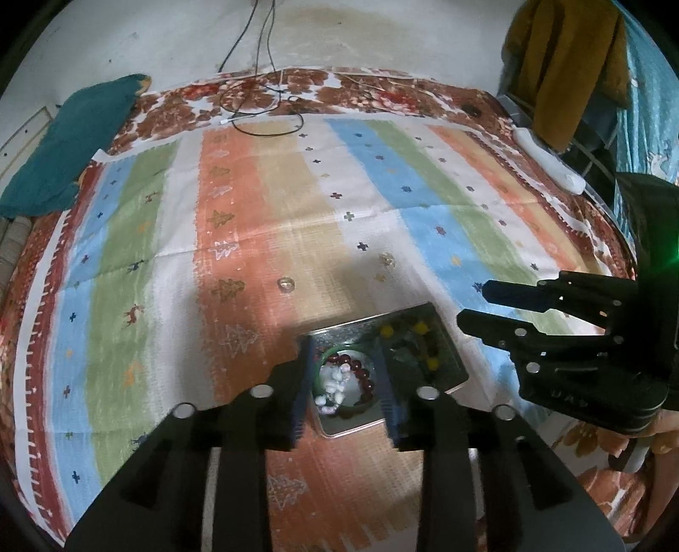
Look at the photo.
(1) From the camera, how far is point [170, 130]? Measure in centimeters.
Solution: 50.2
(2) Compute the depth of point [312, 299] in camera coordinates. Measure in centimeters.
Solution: 30.7
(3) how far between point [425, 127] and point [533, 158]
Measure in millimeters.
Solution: 530
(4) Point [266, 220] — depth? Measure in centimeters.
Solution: 36.6
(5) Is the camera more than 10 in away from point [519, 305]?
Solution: no
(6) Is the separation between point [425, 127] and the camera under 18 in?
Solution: no
